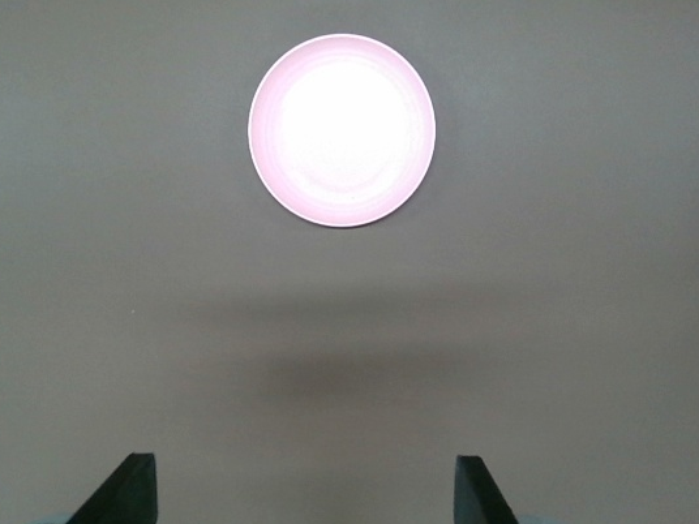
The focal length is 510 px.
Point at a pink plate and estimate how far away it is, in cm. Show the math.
Position in the image: (342, 127)
Edge pixels: (342, 34), (342, 226)
Size in the image = 226 - 34 = 192 px
Physical size ≈ 20.1 cm
Distance = focal length × physical size / size in the image = 510 × 20.1 / 192 = 53.4 cm
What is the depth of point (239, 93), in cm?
55.3
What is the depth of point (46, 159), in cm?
57.4
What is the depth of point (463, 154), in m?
0.55
